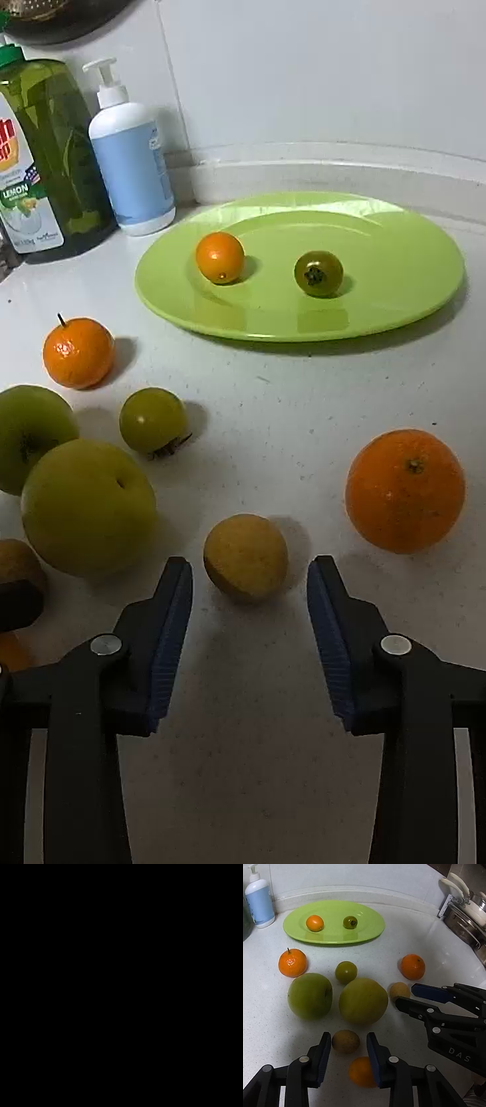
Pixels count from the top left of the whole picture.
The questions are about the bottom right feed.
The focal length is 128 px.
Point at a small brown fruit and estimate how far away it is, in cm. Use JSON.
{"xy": [346, 1041], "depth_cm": 11.5}
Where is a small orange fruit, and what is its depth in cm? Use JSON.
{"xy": [314, 923], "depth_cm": 19.9}
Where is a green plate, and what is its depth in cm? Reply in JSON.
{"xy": [371, 931], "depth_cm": 21.6}
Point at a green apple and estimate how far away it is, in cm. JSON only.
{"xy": [310, 996], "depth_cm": 11.0}
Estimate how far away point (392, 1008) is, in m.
0.16
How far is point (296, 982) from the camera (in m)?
0.11
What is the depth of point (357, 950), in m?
0.20
